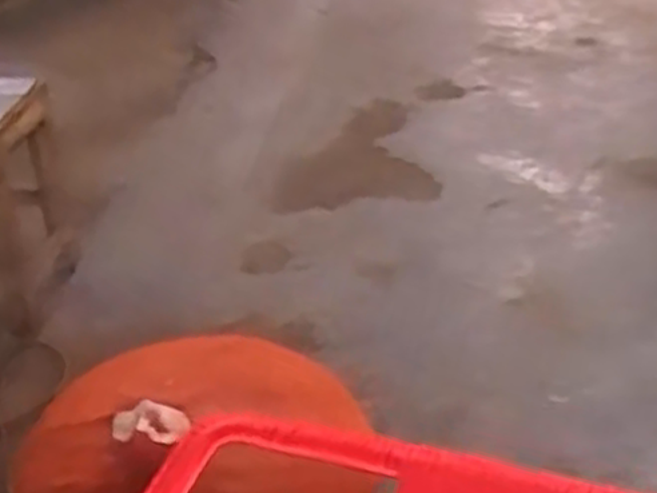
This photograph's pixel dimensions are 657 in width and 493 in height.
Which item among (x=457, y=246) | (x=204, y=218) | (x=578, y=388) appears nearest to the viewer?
(x=578, y=388)

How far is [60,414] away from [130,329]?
44.4cm

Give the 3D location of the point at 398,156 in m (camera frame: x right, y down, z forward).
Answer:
(0.130, -0.167, 1.718)

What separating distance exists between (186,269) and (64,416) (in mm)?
681

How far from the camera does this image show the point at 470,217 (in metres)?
1.600

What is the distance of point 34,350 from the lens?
1.183 m

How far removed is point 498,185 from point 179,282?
1.961ft

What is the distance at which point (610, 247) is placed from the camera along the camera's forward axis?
151.3cm

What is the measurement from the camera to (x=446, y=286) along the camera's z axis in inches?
53.53

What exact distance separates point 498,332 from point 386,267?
19.7 centimetres

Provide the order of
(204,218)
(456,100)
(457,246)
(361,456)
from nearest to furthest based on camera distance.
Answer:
1. (361,456)
2. (457,246)
3. (204,218)
4. (456,100)

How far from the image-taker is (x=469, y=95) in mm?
1985

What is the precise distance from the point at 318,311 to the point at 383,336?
0.353 feet

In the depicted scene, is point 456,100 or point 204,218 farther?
point 456,100

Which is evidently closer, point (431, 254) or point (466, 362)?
point (466, 362)

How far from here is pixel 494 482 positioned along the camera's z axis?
0.458 metres

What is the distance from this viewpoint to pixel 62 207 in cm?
132.0

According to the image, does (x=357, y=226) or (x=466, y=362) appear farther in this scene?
(x=357, y=226)

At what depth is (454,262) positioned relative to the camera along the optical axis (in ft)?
4.568

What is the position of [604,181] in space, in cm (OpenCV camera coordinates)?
(51.1, -12.2, 174.3)

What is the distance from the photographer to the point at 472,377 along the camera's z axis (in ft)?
4.095

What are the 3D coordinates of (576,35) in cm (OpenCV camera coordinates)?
(61.0, -52.1, 231.4)

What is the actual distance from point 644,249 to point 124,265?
33.29 inches
